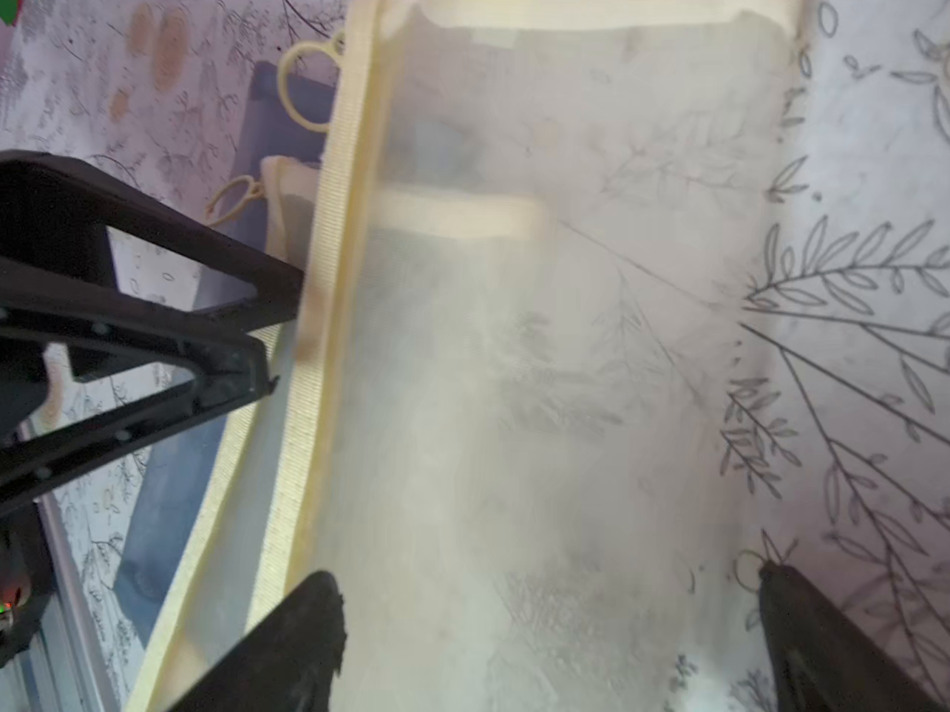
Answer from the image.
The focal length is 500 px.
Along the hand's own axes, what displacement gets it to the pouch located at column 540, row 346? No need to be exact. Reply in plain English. Move 3 mm left, 24 mm up and 50 mm forward.
